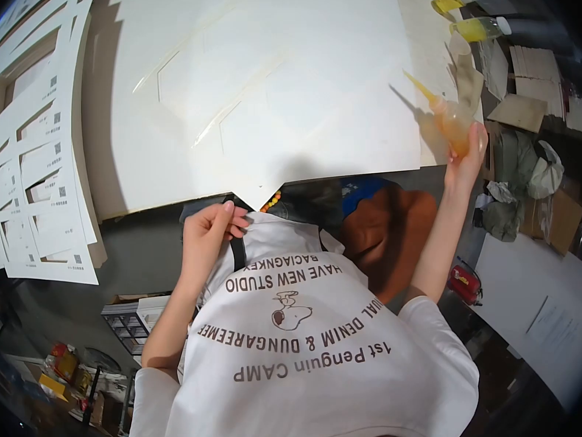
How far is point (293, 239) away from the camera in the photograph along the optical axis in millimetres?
353

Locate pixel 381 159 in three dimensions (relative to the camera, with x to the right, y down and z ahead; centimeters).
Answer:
(14.4, -9.4, 33.1)

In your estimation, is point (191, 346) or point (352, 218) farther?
point (352, 218)

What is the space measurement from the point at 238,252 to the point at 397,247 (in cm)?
51.5

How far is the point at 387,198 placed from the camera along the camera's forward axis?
0.737 m

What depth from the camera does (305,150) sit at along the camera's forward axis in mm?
295

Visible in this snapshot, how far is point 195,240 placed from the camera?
10.78 inches

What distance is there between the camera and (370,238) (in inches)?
26.56

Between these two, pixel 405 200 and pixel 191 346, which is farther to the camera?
pixel 405 200

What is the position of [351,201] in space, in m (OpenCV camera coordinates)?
(0.240, -0.068, 0.877)

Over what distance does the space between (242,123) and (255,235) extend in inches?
6.71

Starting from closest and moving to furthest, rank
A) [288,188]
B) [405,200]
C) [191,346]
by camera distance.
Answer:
1. [191,346]
2. [288,188]
3. [405,200]

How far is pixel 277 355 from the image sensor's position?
0.603 ft

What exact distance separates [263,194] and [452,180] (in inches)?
12.03

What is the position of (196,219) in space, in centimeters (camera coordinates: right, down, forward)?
(-12.3, 0.1, 27.9)

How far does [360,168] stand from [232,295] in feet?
0.836

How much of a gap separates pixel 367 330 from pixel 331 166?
21.7 cm

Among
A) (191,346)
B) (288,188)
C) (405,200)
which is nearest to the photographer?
(191,346)

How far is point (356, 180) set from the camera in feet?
3.119

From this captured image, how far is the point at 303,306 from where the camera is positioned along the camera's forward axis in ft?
0.756

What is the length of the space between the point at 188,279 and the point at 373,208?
0.632 meters

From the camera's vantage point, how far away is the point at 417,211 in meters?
0.653
